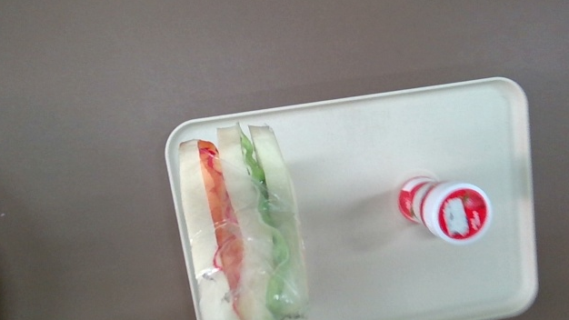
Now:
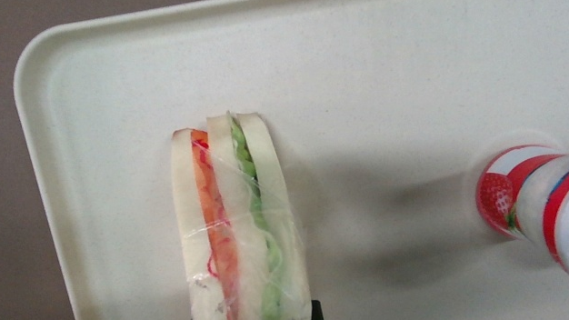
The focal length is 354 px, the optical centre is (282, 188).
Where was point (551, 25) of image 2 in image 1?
[427, 120]
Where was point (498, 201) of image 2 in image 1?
[406, 203]
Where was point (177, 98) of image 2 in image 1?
hidden
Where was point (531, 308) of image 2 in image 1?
[429, 260]
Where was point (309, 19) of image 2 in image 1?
[314, 116]
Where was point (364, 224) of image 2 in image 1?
[343, 218]
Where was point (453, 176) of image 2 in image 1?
[386, 192]
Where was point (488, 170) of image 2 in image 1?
[402, 189]
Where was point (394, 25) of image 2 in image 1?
[355, 119]
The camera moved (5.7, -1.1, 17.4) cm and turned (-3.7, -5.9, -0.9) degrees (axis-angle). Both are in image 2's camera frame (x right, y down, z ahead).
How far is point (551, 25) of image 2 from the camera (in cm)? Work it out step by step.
Match in image 1: (427, 120)
Lens distortion: small
With the camera's turn undone = (427, 120) rotated by (3.7, 5.9, 0.9) degrees = (476, 95)
Parallax in x = 476 - 551 = -75 px
Pixels from centre = 476 - 282 = 194 px
Depth = (focal length * move right - pixels from centre * move ahead) / parallax = (354 * 5.7 - 194 * 17.4) / (-75) = (2017.8 - 3375.6) / (-75) = -1357.8 / (-75) = 18.1 cm
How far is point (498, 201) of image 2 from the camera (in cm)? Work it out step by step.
Match in image 1: (406, 203)
Lens distortion: small
With the camera's turn undone = (406, 203) rotated by (3.7, 5.9, 0.9) degrees = (448, 183)
Parallax in x = 448 - 498 = -50 px
Pixels from centre = 448 - 282 = 166 px
Depth = (focal length * move right - pixels from centre * move ahead) / parallax = (354 * 5.7 - 166 * 17.4) / (-50) = (2017.8 - 2888.4) / (-50) = -870.6 / (-50) = 17.4 cm
